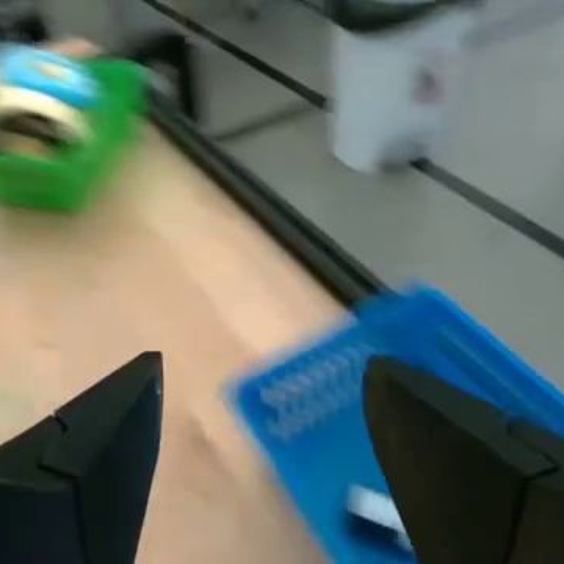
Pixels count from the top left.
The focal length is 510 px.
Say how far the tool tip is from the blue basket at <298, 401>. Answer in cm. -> about 13.3 cm
